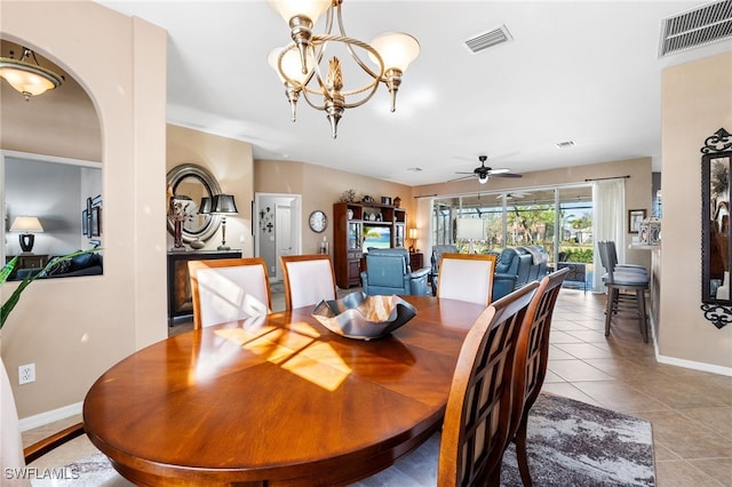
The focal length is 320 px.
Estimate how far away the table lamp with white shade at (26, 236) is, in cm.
240.4
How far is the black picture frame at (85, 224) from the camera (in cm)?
259.2
